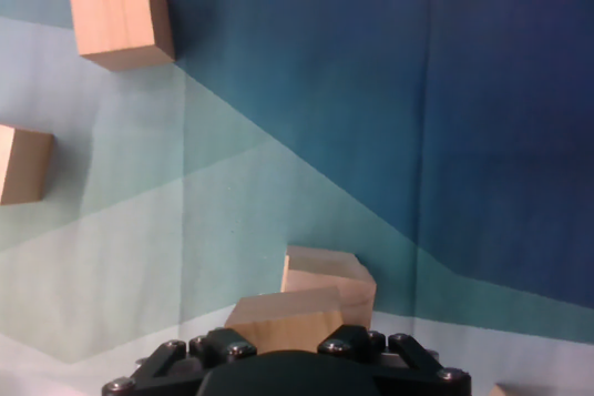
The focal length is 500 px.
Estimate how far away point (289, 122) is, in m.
0.43
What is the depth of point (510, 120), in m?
0.43
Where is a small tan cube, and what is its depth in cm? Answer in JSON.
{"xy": [318, 267], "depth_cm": 34.1}
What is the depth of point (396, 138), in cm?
43.3
